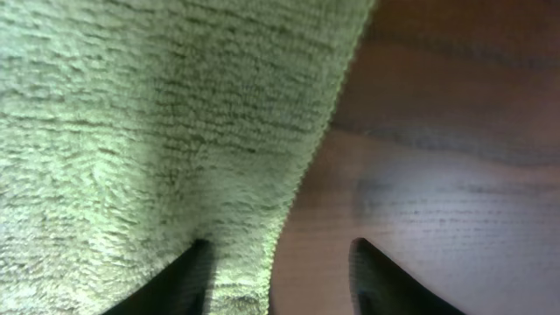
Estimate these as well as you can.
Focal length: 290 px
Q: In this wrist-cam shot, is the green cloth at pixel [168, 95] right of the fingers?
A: no
